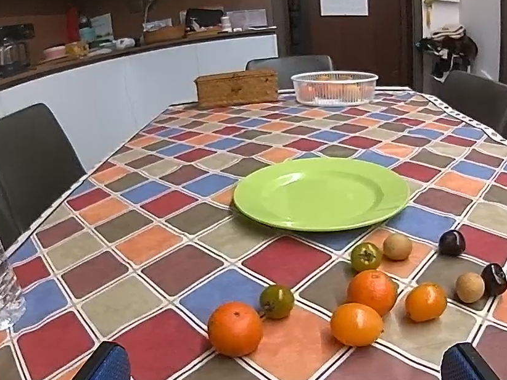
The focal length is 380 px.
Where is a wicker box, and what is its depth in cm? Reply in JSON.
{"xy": [236, 86], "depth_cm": 108.5}
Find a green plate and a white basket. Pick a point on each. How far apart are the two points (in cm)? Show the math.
Green plate: at (315, 195), depth ≈ 49.1 cm
White basket: at (329, 89), depth ≈ 98.0 cm
Offset across the image ≈ 35.8 cm
Depth offset = 98.0 - 49.1 = 48.9 cm
Distance = √(offset across the image² + depth offset²) = √(35.8² + 48.9²) = 60.6 cm
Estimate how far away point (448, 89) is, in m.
0.998
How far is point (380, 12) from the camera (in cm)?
223.7
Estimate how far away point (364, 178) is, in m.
0.512
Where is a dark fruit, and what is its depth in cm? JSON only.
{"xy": [452, 242], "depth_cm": 34.8}
